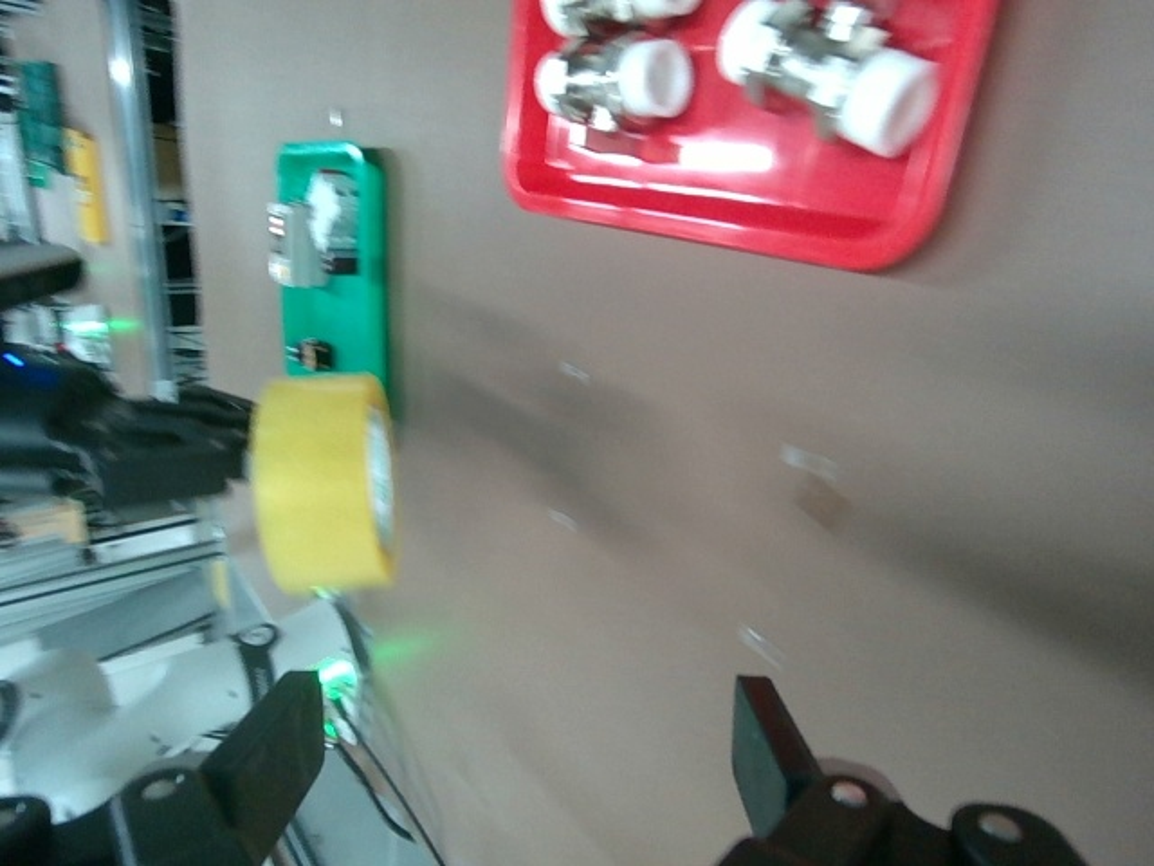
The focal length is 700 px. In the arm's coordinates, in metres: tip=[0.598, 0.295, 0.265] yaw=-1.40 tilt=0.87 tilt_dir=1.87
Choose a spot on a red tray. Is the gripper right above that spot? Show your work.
Red tray: at (740, 175)
Spot straight below the gripper: (978, 476)
Offset right in the image ≈ -0.145 m
Offset up in the image ≈ 0.154 m
Image right, in the arm's axes = (cos(yaw), sin(yaw)) = (cos(-1.40), sin(-1.40)) = (0.170, -0.985)
Image up, in the arm's axes = (-sin(yaw), cos(yaw)) = (0.985, 0.170)
Move = offset right × image right + offset up × image up = -0.145 × (0.170, -0.985) + 0.154 × (0.985, 0.170) = (0.127, 0.169) m
New position = tip + move = (0.598, 0.295) + (0.127, 0.169) = (0.725, 0.464) m
Length of the move = √(0.127² + 0.169²) = 0.211 m
Lined up (within 0.02 m)? 0.211 ≥ 0.02, so no
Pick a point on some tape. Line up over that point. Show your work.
Tape: at (321, 437)
Spot straight below the gripper: (978, 476)
Offset right in the image ≈ -0.260 m
Offset up in the image ≈ 0.012 m
Image right, in the arm's axes = (cos(yaw), sin(yaw)) = (cos(-1.40), sin(-1.40)) = (0.170, -0.985)
Image up, in the arm's axes = (-sin(yaw), cos(yaw)) = (0.985, 0.170)
Move = offset right × image right + offset up × image up = -0.260 × (0.170, -0.985) + 0.012 × (0.985, 0.170) = (-0.032, 0.258) m
New position = tip + move = (0.598, 0.295) + (-0.032, 0.258) = (0.566, 0.553) m
Length of the move = √((-0.032)² + 0.258²) = 0.260 m
Lined up to begin with (within 0.02 m)? 0.260 ≥ 0.02, so no
